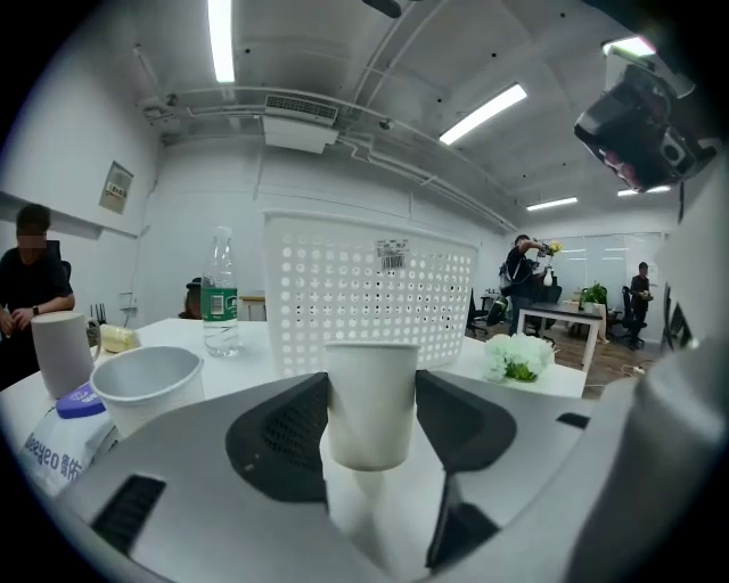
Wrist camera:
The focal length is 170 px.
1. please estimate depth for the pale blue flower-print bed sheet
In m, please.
No pale blue flower-print bed sheet visible.
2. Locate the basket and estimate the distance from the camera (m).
(376, 298), 0.21m
